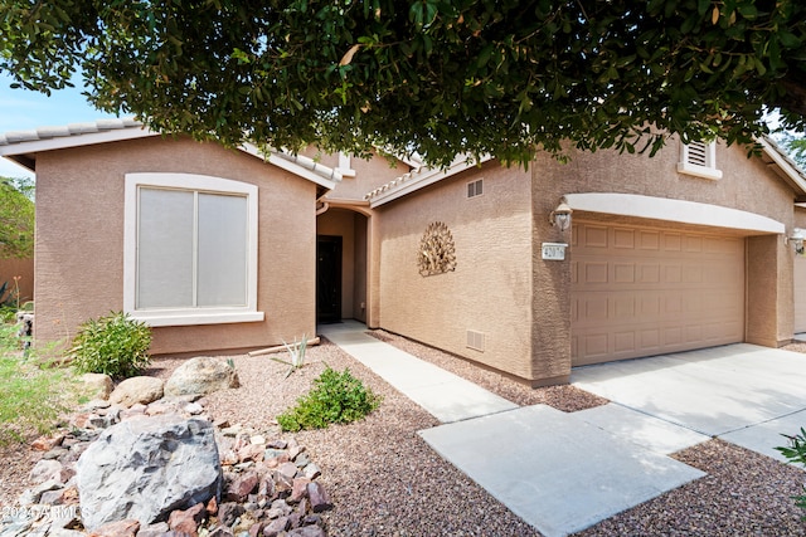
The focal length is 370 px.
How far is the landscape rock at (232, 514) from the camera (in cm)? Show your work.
Edges: (218, 511), (244, 511)
Physical size ≈ 16.9 cm
Size in the image = 244 − 218 = 26 px
Distance from the camera = focal length × physical size ÷ size in the image = 370 × 16.9 ÷ 26 = 240.5 cm
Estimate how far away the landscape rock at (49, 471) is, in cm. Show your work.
Edges: (29, 474), (64, 470)
Physical size ≈ 27.3 cm
Size in the image = √((64 − 29)² + (474 − 470)²) = 35 px
Distance from the camera = focal length × physical size ÷ size in the image = 370 × 27.3 ÷ 35 = 288.6 cm
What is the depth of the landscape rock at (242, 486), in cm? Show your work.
Edges: (226, 498), (258, 474)
Physical size ≈ 27.9 cm
Size in the image = √((258 − 226)² + (498 − 474)²) = 40 px
Distance from the camera = focal length × physical size ÷ size in the image = 370 × 27.9 ÷ 40 = 258.1 cm
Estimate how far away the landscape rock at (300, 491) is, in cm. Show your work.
Edges: (303, 476), (295, 502)
Physical size ≈ 18.9 cm
Size in the image = √((303 − 295)² + (502 − 476)²) = 27 px
Distance from the camera = focal length × physical size ÷ size in the image = 370 × 18.9 ÷ 27 = 259.0 cm
